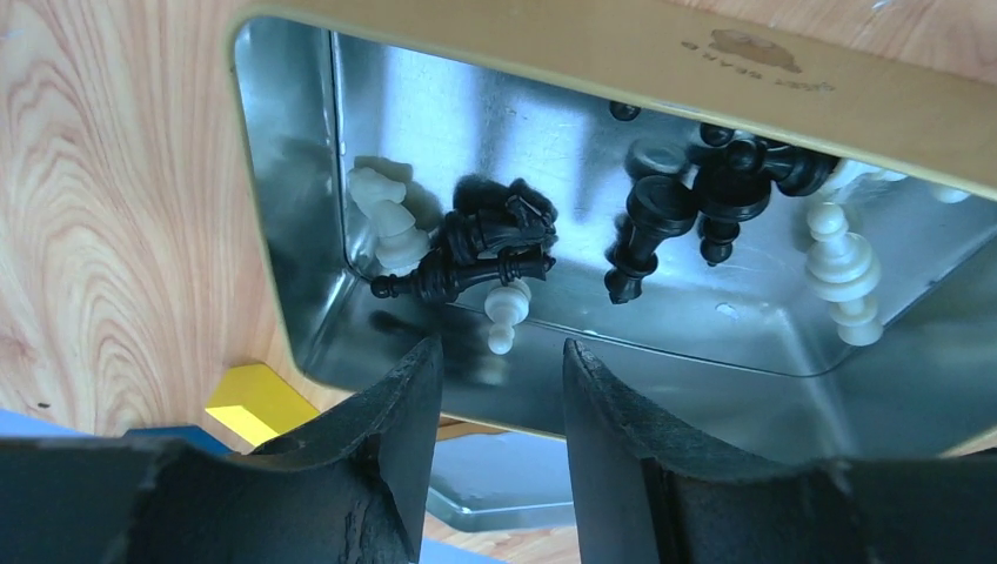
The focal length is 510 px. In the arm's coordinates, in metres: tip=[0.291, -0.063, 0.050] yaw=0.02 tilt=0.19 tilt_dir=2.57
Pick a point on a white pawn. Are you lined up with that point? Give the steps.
White pawn: pixel (842, 263)
Spot straight below the gripper: (515, 287)
Gap right in the image ≈ 0.092 m
Gap up in the image ≈ 0.024 m
Image right, in the arm's axes = (cos(yaw), sin(yaw)) = (cos(0.02), sin(0.02)) = (1.000, 0.020)
Image up, in the arm's axes = (-sin(yaw), cos(yaw)) = (-0.020, 1.000)
Move = gap right × image right + gap up × image up = 0.092 × (1.000, 0.020) + 0.024 × (-0.020, 1.000) = (0.092, 0.026) m
Target = tip + move = (0.291, -0.063) + (0.092, 0.026) = (0.383, -0.037) m
Length of the move = √(0.092² + 0.026²) = 0.096 m
Lined up (within 0.02 m)? 0.096 ≥ 0.02, so no
